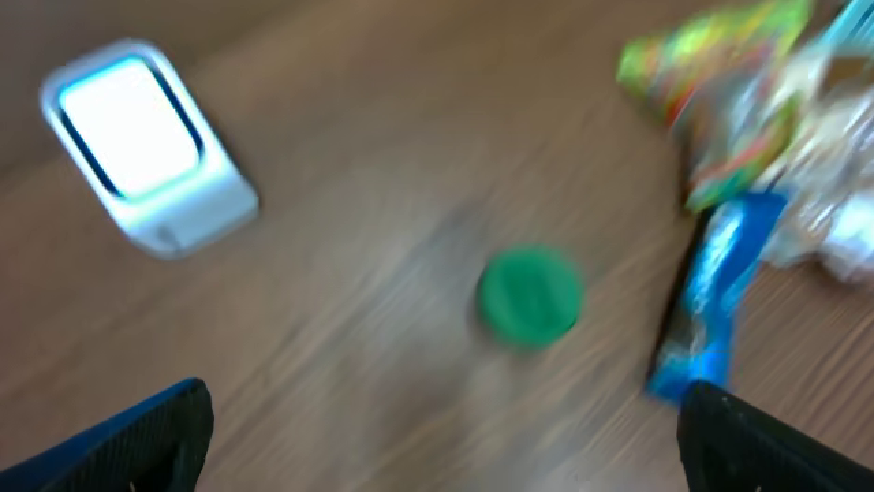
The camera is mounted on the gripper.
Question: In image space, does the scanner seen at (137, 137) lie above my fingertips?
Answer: Yes.

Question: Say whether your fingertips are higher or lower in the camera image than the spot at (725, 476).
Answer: Higher.

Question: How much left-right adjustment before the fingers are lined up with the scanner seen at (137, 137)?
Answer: 21.0 cm to the left.

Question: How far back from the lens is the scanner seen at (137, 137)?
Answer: 30.7 cm.

